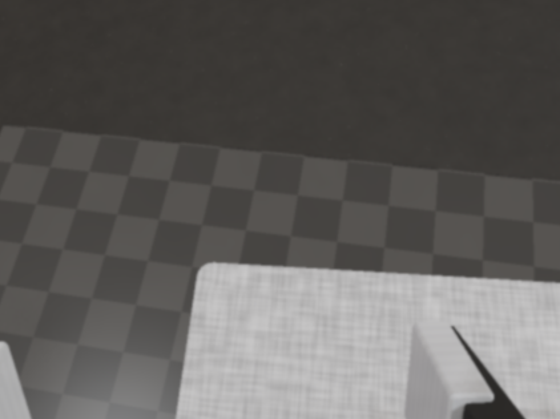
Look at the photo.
Question: The point at column 399, row 36 closer than 2 feet to the lens?
Answer: no

Question: Who's farther from the camera here, the point at column 494, row 307 or the point at column 403, row 0?
Answer: the point at column 403, row 0

Question: Give me the depth of the point at column 96, row 119. [feet]
Answer: 4.7 feet

Question: The point at column 382, row 229 vs the point at column 363, row 72: is the first one nearer the camera?
Answer: yes

Question: Please tell me the depth of the point at column 542, row 81 as seen from the camera. [feet]
Answer: 4.6 feet

